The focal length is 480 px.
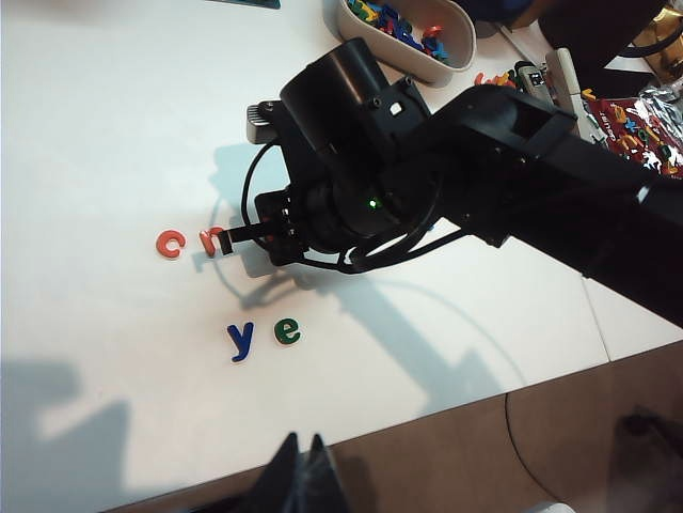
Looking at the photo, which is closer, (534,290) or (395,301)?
(395,301)

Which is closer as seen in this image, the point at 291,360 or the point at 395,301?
the point at 291,360

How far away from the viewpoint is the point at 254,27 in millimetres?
545

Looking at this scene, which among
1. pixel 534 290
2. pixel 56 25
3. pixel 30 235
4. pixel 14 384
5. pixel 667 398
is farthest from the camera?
pixel 667 398

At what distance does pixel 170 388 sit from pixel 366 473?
2.966ft

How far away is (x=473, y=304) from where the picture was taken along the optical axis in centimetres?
55.3

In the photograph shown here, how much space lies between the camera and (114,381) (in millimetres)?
379

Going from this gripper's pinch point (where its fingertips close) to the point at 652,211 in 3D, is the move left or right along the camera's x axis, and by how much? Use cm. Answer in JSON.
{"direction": "right", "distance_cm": 13.4}

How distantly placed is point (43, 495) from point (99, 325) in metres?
0.124

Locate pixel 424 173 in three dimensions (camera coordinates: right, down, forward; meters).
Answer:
(0.037, -0.043, 0.246)

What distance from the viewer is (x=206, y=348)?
1.363 feet

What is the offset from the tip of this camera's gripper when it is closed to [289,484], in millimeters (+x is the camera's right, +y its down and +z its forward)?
(-1, 1, -12)

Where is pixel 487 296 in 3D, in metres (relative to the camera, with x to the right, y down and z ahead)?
(0.159, 0.045, 0.566)

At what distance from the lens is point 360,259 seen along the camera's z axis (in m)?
0.328

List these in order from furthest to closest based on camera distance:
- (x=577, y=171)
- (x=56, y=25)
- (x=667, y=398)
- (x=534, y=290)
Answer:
(x=667, y=398)
(x=534, y=290)
(x=56, y=25)
(x=577, y=171)

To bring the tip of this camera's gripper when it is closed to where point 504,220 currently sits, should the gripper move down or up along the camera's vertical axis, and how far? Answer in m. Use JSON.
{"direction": "up", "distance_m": 0.056}

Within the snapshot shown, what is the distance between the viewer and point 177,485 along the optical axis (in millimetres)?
376

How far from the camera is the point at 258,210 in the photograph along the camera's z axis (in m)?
0.385

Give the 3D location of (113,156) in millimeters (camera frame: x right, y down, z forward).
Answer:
(-211, -90, 433)

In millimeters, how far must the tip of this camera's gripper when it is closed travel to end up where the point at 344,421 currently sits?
369

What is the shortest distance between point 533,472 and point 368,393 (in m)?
1.151

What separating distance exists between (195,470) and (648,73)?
96.5cm

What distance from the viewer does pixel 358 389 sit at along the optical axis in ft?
1.515

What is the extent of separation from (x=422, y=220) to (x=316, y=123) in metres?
0.085

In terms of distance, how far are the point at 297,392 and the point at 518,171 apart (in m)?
0.297

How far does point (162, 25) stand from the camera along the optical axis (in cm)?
49.7
